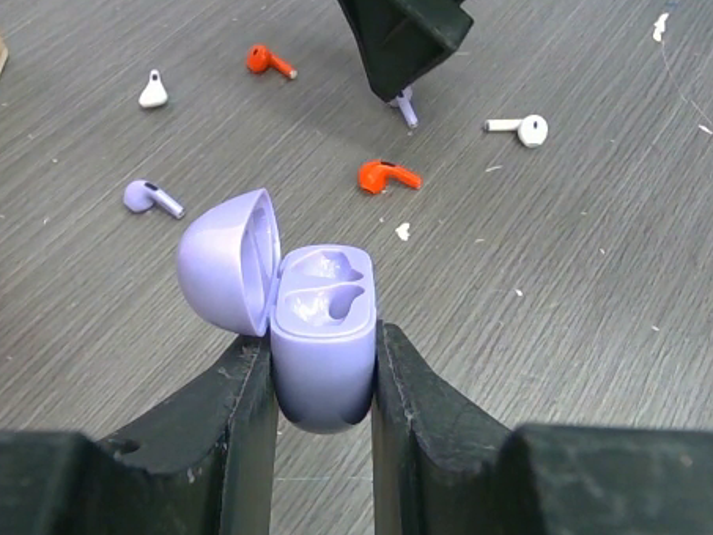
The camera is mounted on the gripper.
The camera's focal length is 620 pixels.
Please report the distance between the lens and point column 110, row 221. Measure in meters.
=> around 0.311 m
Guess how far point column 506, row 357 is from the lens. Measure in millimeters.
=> around 272 mm
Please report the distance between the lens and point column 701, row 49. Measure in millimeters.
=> around 385 mm
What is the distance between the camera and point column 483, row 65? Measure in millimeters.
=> around 377 mm
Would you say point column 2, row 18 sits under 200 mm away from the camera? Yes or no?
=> no
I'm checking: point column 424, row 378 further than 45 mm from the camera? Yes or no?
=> yes
